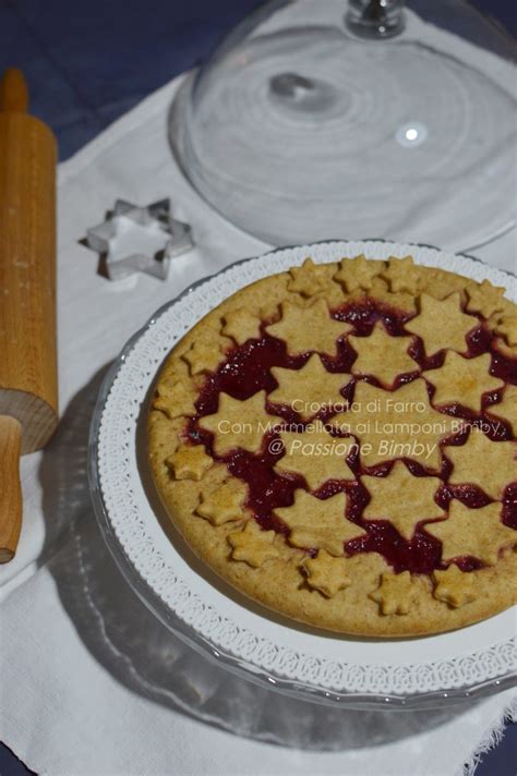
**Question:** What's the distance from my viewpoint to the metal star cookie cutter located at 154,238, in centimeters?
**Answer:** It's roughly 106.6 cm from the lens.

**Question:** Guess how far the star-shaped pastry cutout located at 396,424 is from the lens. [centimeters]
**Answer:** Approximately 85.3 cm.

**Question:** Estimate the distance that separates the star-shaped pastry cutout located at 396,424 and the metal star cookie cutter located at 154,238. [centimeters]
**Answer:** About 30.1 cm, straight-line.

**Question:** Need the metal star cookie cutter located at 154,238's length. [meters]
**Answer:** About 0.078 m, I think.

